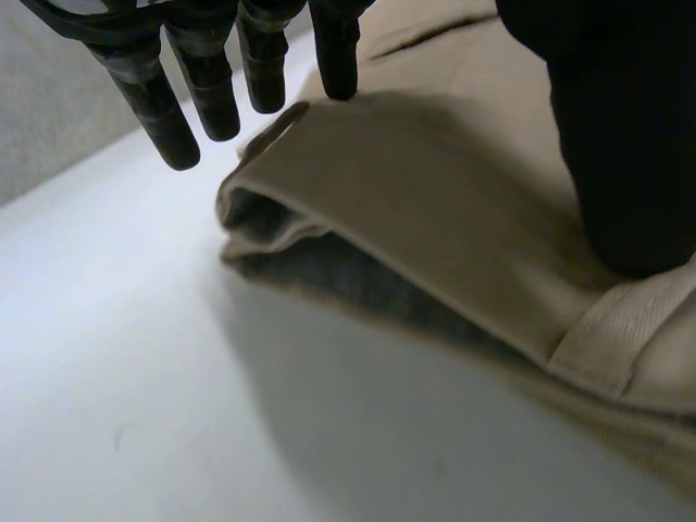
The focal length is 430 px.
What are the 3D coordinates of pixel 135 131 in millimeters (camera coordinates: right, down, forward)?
(-286, -179, 567)

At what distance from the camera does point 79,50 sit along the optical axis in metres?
0.506

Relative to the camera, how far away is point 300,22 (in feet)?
2.050

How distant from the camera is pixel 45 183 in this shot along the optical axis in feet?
1.755

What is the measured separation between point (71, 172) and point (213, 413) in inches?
18.16

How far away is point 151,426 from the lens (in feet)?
0.653

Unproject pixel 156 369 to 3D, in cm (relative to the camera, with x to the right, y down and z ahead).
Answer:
(-10.1, 5.5, 22.1)

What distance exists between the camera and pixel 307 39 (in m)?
0.615

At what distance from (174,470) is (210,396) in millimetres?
34

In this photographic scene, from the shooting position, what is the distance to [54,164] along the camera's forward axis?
536 mm

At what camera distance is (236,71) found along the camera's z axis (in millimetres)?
600

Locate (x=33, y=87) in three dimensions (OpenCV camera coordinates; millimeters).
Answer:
(-371, -208, 497)

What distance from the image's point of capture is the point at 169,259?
280 mm

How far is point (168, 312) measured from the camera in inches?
9.73
